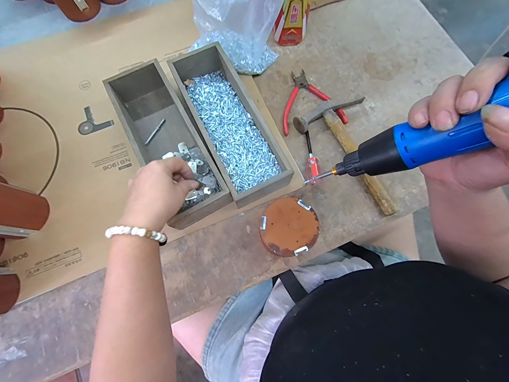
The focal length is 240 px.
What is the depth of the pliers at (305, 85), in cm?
46.7
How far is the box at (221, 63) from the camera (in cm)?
41.7
